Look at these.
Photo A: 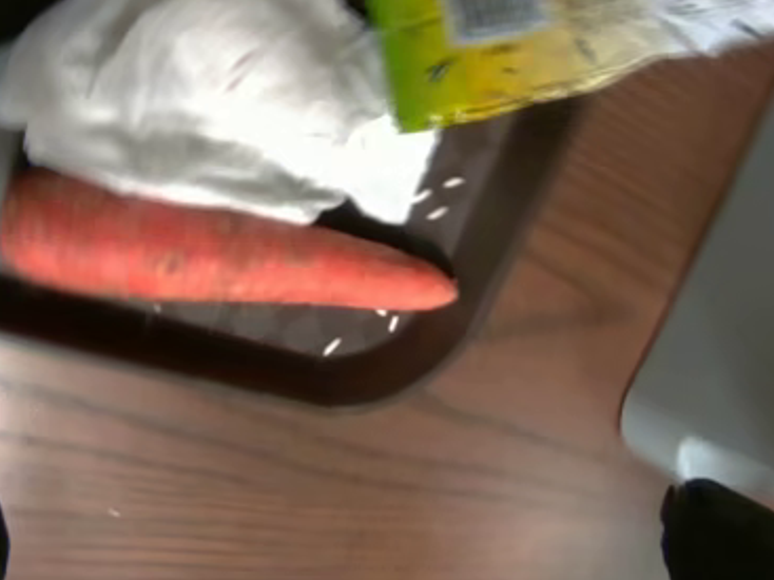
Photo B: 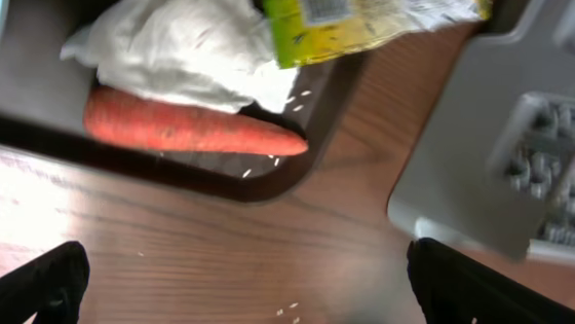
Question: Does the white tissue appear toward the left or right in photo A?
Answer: Left.

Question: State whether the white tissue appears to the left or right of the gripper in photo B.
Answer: Left.

